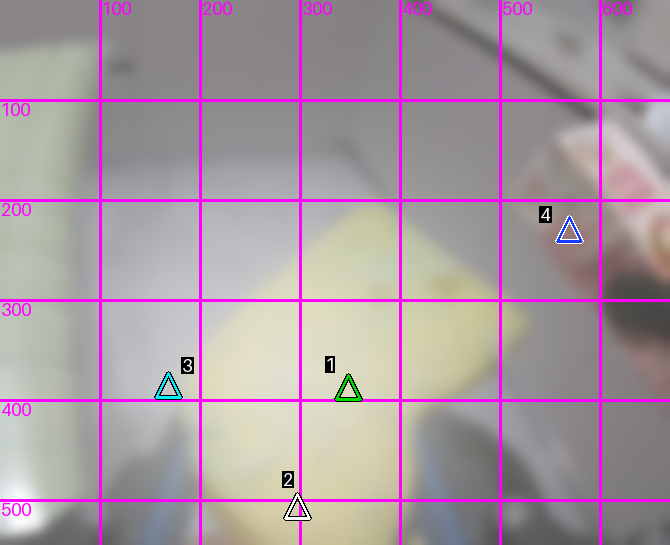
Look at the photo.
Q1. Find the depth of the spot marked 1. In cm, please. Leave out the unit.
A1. 10.2

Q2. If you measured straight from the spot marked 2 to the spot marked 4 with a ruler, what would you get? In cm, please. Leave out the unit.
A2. 13.7

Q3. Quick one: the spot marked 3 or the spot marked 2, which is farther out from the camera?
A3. spot marked 3

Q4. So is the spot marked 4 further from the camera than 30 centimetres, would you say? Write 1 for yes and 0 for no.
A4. 0

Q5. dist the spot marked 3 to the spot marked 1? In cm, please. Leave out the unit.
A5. 113.1

